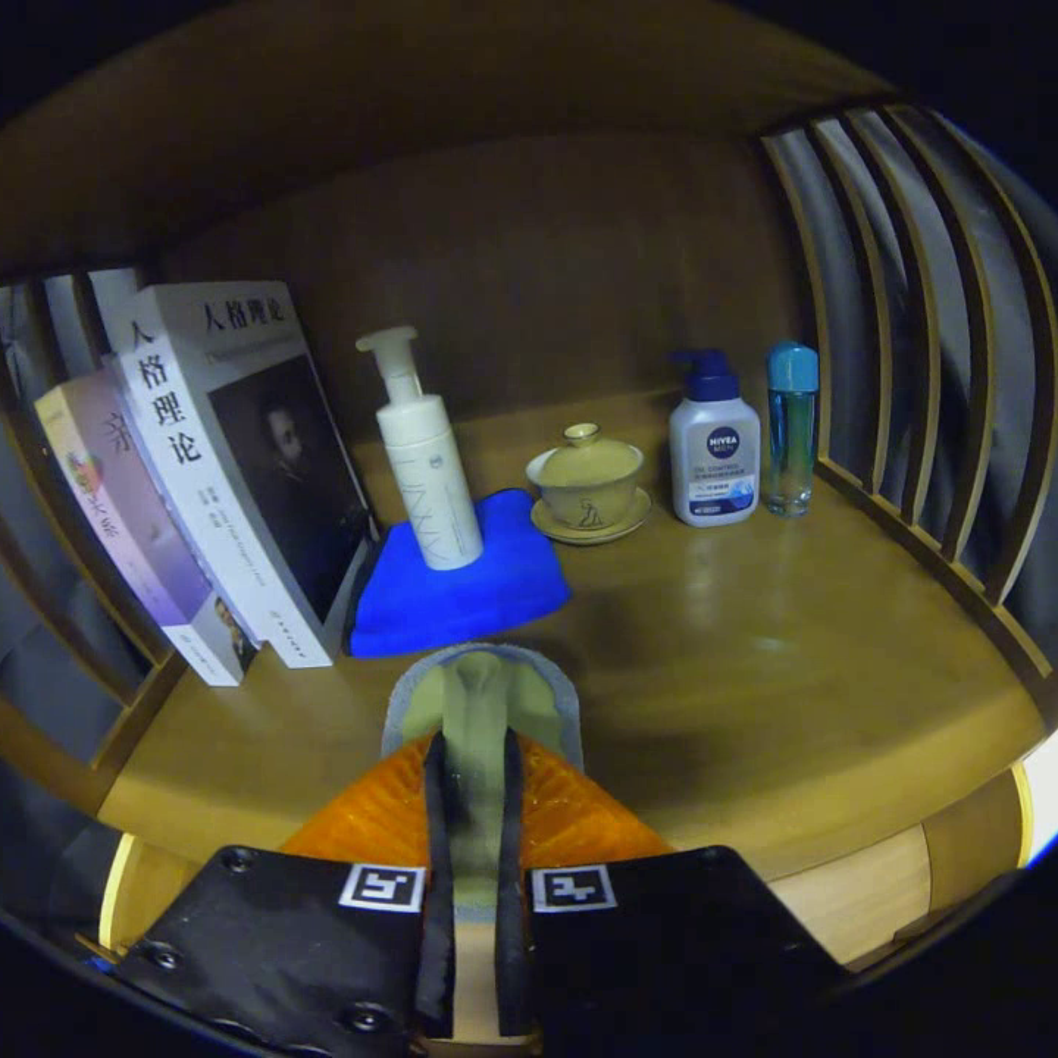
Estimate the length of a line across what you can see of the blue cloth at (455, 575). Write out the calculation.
Actual size: about 13.5 cm
Edge pixels: (357, 607), (552, 545)
Size in pixels = sqrt((552 - 357)^2 + (607 - 545)^2) = 205 px
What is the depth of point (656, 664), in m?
0.23
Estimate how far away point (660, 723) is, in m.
0.20
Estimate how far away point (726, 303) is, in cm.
29.1
